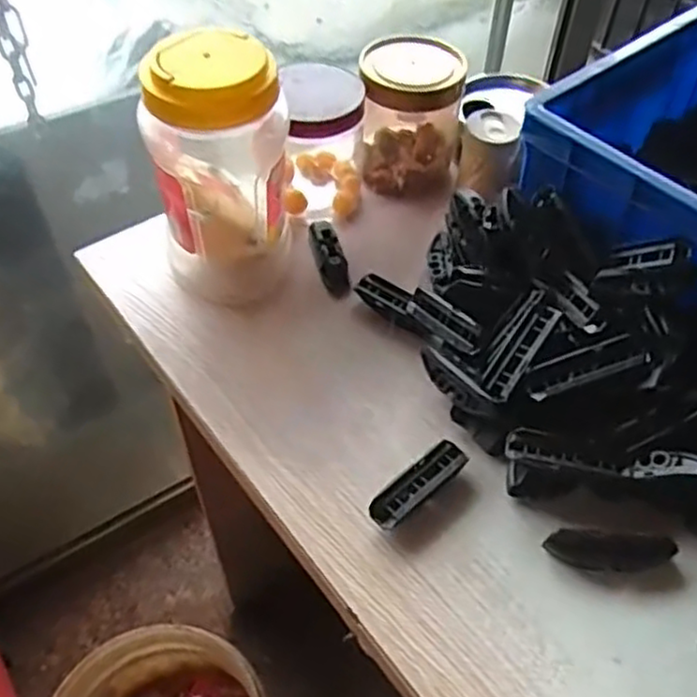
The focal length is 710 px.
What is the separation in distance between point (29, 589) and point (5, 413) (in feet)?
0.974

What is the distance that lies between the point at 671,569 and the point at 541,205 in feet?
0.827

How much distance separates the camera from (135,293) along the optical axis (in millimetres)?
540

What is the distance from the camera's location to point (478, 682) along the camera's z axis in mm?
372

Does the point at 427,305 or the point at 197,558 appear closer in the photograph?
the point at 427,305

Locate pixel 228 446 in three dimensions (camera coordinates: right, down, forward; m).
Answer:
(-0.077, 0.063, 0.455)

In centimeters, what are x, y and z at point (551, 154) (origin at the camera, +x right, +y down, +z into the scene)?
(14.0, -13.4, 48.8)

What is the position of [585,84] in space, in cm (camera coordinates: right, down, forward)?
(17.2, -19.1, 51.3)

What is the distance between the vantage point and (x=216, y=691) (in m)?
0.928

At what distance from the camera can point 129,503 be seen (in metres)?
1.174

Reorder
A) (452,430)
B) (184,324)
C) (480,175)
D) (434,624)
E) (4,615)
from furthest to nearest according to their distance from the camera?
(4,615) → (480,175) → (184,324) → (452,430) → (434,624)

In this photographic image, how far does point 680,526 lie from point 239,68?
1.287 ft

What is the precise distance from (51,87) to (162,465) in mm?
682

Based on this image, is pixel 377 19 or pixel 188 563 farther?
pixel 377 19

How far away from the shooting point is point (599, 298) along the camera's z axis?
17.61 inches

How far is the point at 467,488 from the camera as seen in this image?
0.437 meters

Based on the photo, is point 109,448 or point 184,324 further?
point 109,448

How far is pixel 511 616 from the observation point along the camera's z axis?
15.53 inches

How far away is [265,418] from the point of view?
0.480 m

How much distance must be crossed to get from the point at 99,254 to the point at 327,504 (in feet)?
0.922

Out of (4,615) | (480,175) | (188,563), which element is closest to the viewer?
(480,175)

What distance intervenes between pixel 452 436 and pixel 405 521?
0.066 metres

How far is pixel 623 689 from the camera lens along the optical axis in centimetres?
37.2
